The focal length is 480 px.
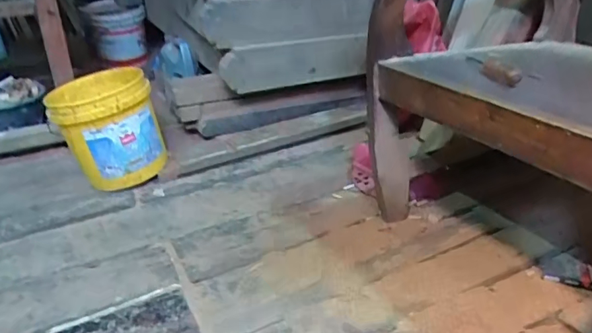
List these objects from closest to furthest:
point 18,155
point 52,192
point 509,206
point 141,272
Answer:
point 141,272
point 509,206
point 52,192
point 18,155

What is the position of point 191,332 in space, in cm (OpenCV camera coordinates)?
(-18.4, 29.4, 85.2)

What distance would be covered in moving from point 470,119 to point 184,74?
117.9 centimetres

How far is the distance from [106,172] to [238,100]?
1.431 feet

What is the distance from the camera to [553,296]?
0.899 metres

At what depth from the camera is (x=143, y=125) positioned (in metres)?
1.293

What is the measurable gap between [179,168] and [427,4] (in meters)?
0.872

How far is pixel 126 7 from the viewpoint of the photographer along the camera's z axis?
2.426m

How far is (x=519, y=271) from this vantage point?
3.176 ft

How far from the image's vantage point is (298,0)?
1092 millimetres

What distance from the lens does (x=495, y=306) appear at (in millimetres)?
891

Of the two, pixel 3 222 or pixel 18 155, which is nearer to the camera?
pixel 3 222

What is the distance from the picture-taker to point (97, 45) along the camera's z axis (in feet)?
8.365

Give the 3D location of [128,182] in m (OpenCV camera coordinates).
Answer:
(-0.450, 0.042, 1.293)

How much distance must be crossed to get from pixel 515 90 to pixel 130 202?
37.24 inches

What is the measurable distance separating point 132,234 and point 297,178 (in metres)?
0.459

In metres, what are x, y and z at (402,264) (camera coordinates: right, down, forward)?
(0.216, 0.200, 0.979)

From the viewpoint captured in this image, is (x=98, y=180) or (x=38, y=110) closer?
(x=98, y=180)

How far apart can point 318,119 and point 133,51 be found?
1.417 meters

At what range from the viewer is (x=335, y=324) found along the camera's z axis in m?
0.864

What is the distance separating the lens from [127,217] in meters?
1.202

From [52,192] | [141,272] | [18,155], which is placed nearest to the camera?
[141,272]
